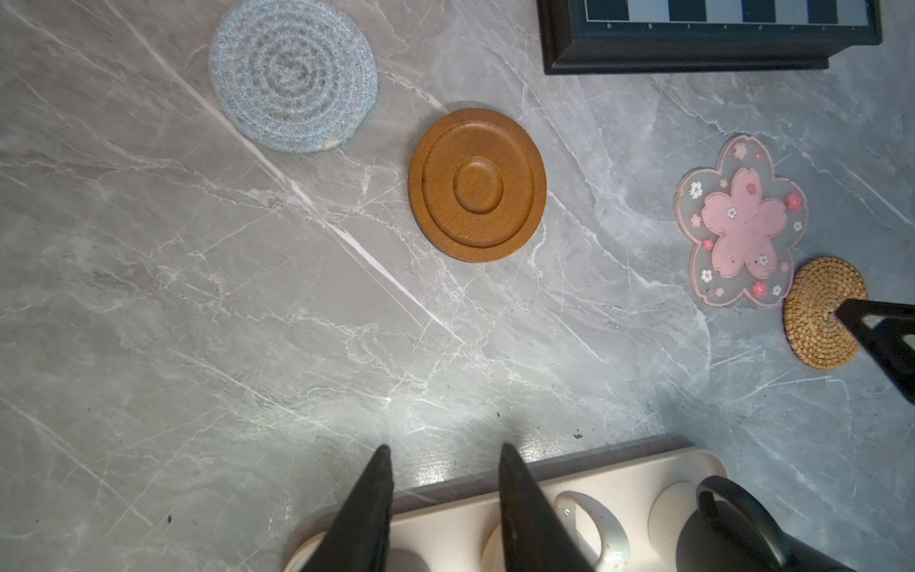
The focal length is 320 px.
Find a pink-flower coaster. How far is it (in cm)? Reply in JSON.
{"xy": [741, 209], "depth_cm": 30.7}
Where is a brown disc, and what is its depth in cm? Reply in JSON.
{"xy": [478, 175], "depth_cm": 25.1}
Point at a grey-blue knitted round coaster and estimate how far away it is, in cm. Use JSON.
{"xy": [293, 72], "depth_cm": 22.2}
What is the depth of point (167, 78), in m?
0.21
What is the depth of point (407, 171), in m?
0.24
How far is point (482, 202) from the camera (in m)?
0.25
